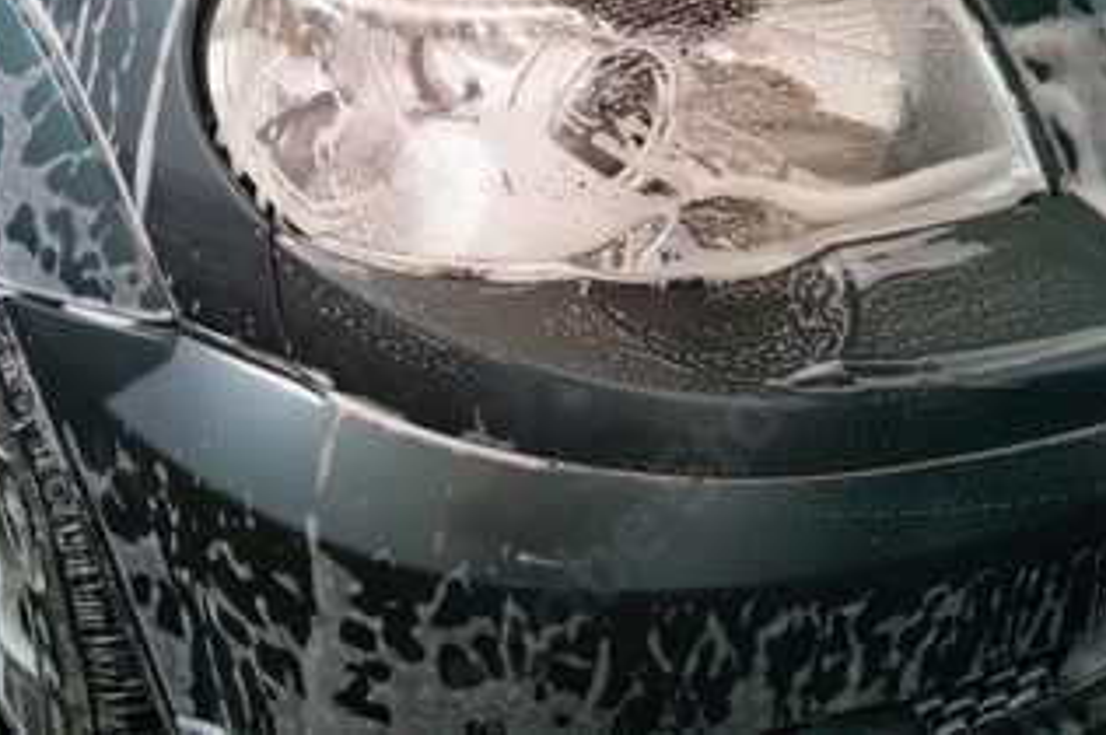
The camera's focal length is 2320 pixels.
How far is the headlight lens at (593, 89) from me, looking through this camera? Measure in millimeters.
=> 1132 mm
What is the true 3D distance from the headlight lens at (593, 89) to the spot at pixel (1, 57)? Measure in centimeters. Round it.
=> 32 cm
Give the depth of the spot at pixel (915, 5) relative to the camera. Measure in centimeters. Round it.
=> 121 cm
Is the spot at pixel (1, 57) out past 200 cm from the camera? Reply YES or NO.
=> NO
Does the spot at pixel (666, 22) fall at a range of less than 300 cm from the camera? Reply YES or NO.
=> YES
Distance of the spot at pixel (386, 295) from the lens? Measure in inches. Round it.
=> 43 in
